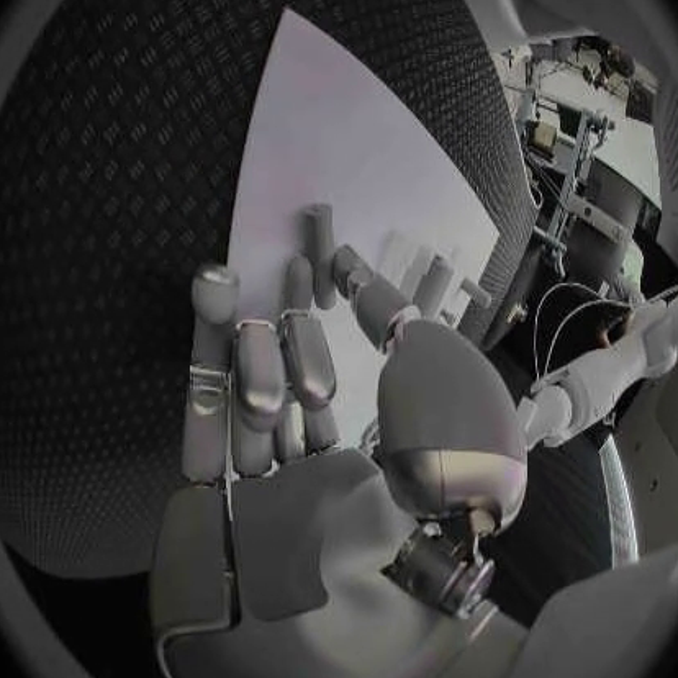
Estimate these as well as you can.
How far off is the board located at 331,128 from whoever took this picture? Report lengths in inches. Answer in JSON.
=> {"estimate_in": 3.6}
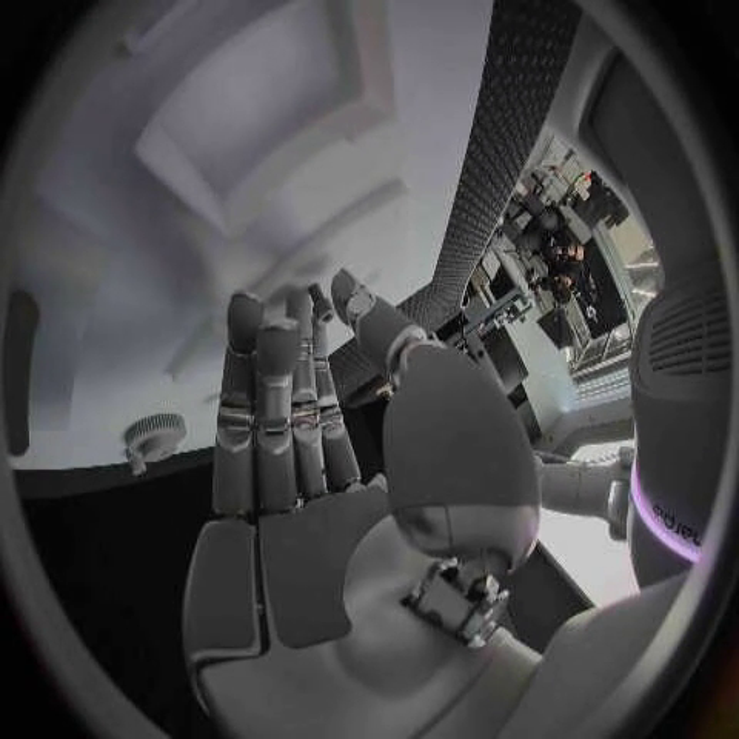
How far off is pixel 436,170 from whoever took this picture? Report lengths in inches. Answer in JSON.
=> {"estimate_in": 3.9}
